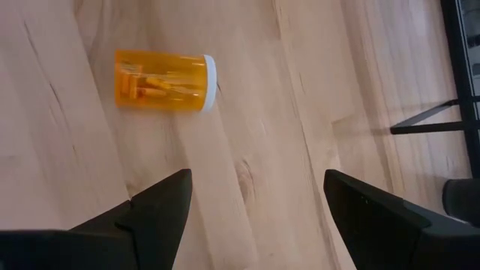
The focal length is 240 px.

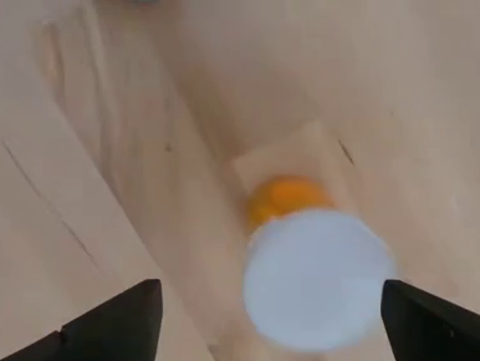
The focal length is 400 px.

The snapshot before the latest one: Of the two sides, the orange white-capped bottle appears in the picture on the left.
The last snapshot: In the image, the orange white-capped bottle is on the right.
